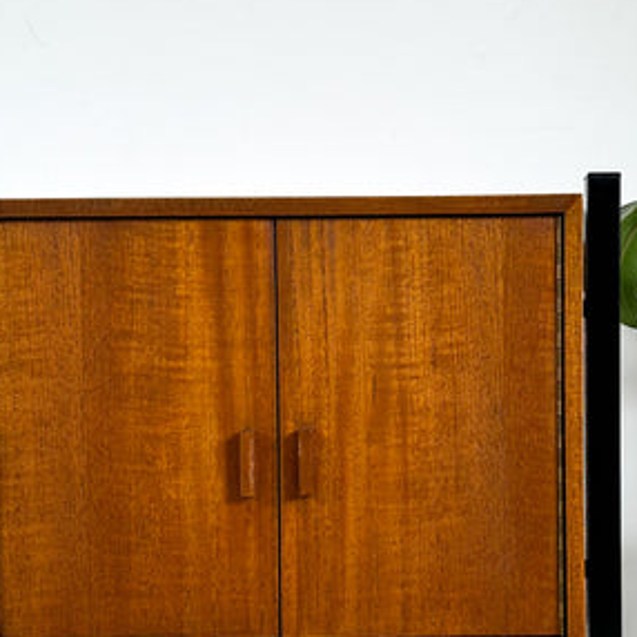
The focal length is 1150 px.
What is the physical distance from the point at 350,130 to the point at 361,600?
28.5 inches

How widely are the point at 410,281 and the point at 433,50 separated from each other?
593mm

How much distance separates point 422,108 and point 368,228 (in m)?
0.53

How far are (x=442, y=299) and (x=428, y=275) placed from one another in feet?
0.09

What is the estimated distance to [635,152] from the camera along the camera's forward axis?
5.13 ft

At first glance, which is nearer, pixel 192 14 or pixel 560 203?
pixel 560 203

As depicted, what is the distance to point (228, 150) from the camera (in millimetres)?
1600

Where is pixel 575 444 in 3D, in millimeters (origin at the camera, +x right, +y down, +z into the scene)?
(243, 118, 1069)

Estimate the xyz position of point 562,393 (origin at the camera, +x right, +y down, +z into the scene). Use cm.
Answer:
(23, 7, 107)

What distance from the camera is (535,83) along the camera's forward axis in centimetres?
157

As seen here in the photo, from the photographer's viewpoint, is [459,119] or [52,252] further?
[459,119]

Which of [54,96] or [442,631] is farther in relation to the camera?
[54,96]

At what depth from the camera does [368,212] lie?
3.59ft

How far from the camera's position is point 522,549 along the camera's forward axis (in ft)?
3.53

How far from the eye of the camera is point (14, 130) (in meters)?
1.63

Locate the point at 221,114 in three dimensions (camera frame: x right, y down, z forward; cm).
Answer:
(-13, -27, 160)

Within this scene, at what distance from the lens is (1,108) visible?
1.63 m

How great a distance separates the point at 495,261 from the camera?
1.08 metres

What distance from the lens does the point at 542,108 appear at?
157 centimetres

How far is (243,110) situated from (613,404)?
738mm

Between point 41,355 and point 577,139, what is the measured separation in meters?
0.81
